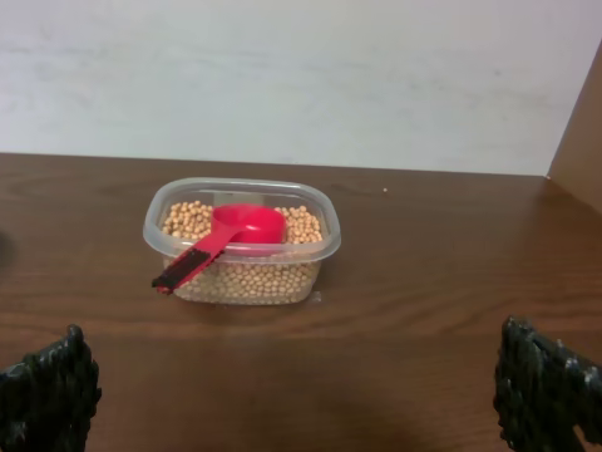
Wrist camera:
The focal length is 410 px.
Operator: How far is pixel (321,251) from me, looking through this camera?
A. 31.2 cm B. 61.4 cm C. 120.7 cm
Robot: A
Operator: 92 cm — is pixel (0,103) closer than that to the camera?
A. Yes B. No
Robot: A
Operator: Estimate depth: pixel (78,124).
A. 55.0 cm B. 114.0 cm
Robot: A
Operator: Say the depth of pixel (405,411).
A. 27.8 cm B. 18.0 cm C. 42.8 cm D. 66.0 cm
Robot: A
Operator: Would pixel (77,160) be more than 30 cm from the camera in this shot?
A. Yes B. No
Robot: A
